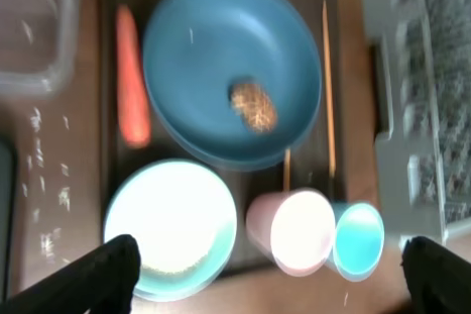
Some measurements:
**Test item: indicate whether the bowl at (172, 208) is located left or right of the gripper.**
left

**Seen from my wrist camera, is the blue cup at (354, 257) above or below my line, and how far? Roughly is fine.**
22 cm down

**Which way is the blue cup at (354, 257) from the fingertips, left or right, and how far? Roughly is fine.**
9 cm to the right

**If we only count the gripper's forward direction, how far is the blue cup at (354, 257) from the fingertips? Roughly is fine.**
21 cm

**How far must the jaws travel forward to reach the level of the bowl at (172, 208)? Roughly is fine.**
19 cm

**Is the carrot on the left or right of the gripper as seen in the photo?**
left

